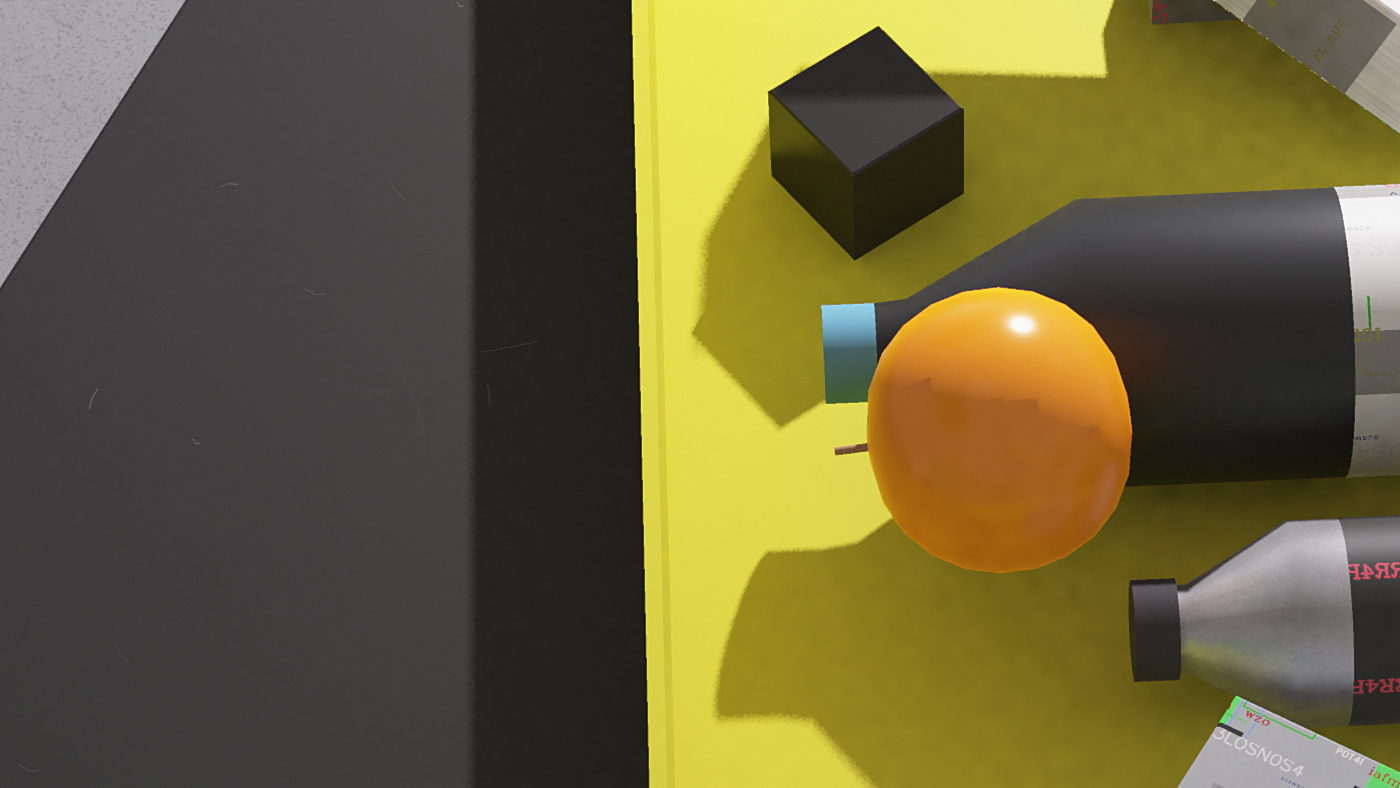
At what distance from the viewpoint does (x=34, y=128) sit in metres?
2.471

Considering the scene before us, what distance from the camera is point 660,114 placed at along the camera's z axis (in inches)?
65.64

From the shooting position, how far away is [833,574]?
5.109 feet

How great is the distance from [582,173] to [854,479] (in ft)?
0.501

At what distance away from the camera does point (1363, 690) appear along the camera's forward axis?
4.852ft

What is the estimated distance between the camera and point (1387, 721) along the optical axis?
1.494 m

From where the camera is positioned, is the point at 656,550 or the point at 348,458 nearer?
the point at 656,550

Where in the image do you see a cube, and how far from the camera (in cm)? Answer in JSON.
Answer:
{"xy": [866, 142], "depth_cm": 160.0}

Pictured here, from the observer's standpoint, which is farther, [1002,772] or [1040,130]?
[1040,130]

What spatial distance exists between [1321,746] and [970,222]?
0.270 metres

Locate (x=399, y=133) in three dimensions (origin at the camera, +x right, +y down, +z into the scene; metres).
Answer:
(-0.098, -0.085, 1.671)

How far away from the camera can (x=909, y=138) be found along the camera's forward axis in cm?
160.0

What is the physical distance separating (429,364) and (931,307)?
0.680 feet

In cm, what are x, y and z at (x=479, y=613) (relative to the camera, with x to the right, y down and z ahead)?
(-6.7, 6.7, 155.8)

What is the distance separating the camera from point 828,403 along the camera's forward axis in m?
1.550

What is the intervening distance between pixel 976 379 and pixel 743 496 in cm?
15.2

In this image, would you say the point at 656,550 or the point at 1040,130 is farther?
the point at 1040,130

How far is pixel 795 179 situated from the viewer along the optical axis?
1.634m
